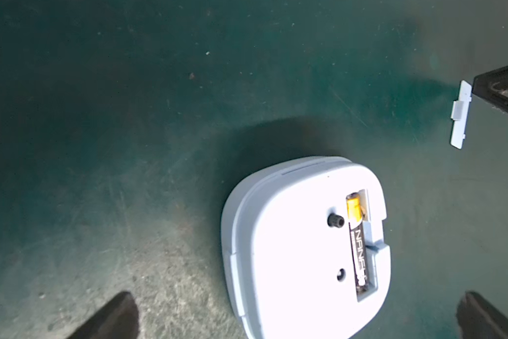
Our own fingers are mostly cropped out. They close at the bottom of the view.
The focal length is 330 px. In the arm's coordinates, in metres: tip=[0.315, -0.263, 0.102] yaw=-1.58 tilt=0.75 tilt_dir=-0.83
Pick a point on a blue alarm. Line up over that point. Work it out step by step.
Blue alarm: at (305, 263)
Spot straight below the gripper: (200, 238)
Error right in the picture ≈ 0.039 m
Error up in the picture ≈ -0.009 m
Picture right, in the arm's axes = (cos(yaw), sin(yaw)) = (cos(-1.58), sin(-1.58)) = (-0.009, -1.000)
Picture up, in the arm's axes = (-sin(yaw), cos(yaw)) = (1.000, -0.009)
Move = error right * picture right + error up * picture up = 0.039 * (-0.009, -1.000) + (-0.009) * (1.000, -0.009) = (-0.009, -0.039) m
New position = tip + move = (0.315, -0.263) + (-0.009, -0.039) = (0.306, -0.302) m
Distance to move = sqrt((-0.009)^2 + (-0.039)^2) = 0.040 m
Lined up to begin with (within 0.02 m)? 0.040 >= 0.02, so no
